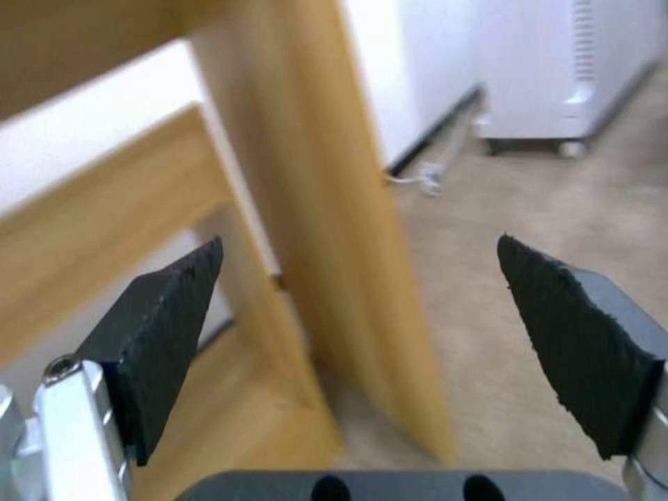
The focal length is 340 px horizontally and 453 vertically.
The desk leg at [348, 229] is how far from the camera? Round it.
44 cm
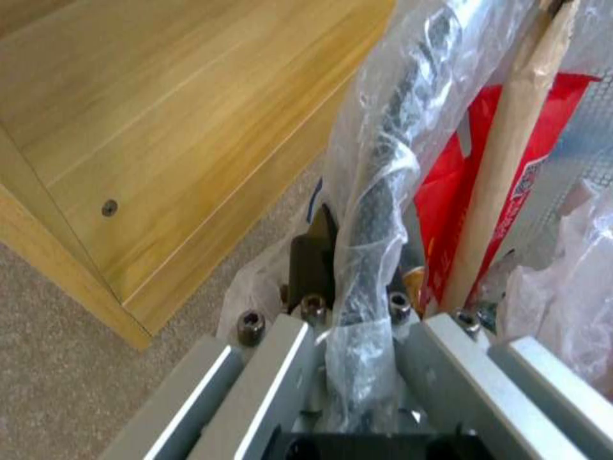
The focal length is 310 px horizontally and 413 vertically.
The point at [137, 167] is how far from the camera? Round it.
30 cm
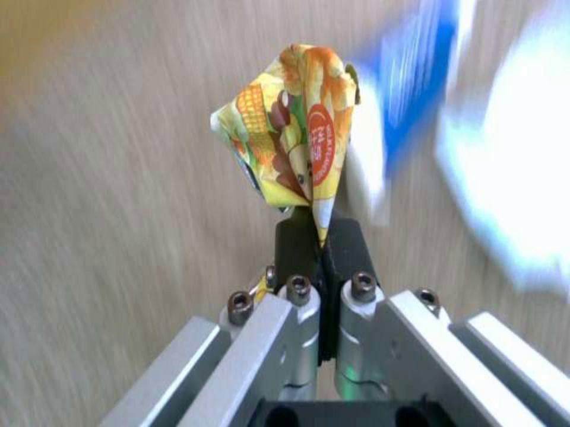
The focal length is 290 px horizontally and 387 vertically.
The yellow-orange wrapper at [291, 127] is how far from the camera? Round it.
13 cm
